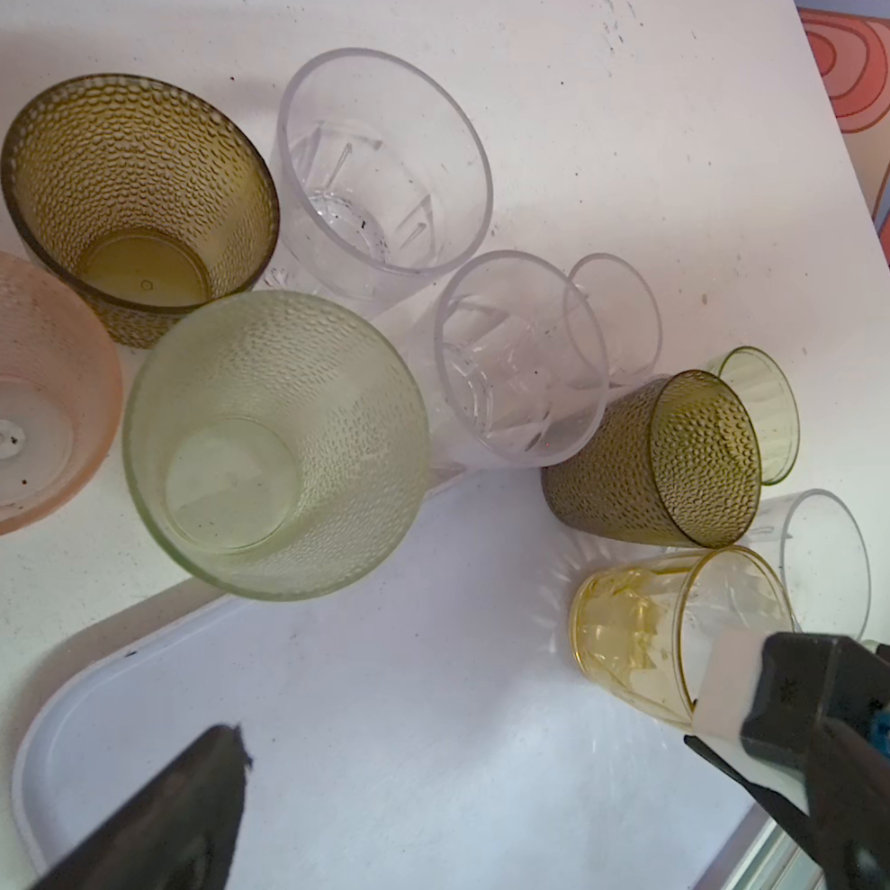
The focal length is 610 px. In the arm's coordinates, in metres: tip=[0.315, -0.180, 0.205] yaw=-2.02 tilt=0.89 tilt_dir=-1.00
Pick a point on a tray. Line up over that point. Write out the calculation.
Tray: at (480, 817)
Spot straight below the gripper: (263, 661)
Error right in the picture ≈ 0.105 m
Error up in the picture ≈ -0.072 m
Picture right, in the arm's axes = (cos(yaw), sin(yaw)) = (cos(-2.02), sin(-2.02)) = (-0.434, -0.901)
Picture up, in the arm's axes = (-sin(yaw), cos(yaw)) = (0.901, -0.434)
Move = error right × picture right + error up × picture up = 0.105 × (-0.434, -0.901) + (-0.072) × (0.901, -0.434) = (-0.110, -0.063) m
Goal = tip + move = (0.315, -0.180) + (-0.110, -0.063) = (0.205, -0.243) m
Length of the move = √((-0.110)² + (-0.063)²) = 0.127 m
Lined up to begin with (within 0.02 m)? 0.127 ≥ 0.02, so no
